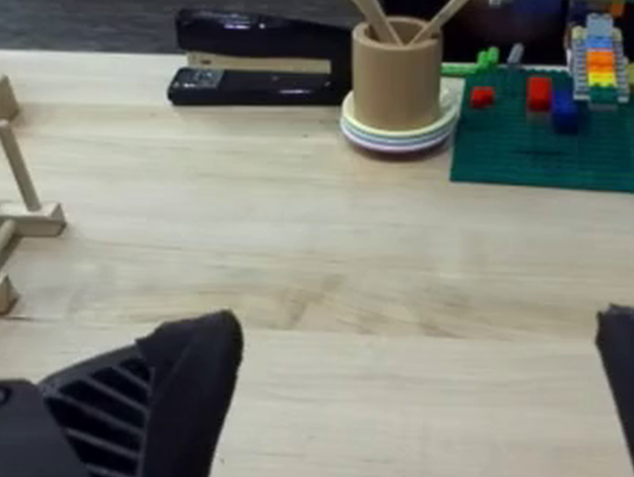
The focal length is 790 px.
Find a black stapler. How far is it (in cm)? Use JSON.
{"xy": [268, 61], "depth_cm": 58.1}
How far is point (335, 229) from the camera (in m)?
0.473
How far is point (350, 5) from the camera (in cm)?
301.1
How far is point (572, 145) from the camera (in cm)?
53.8
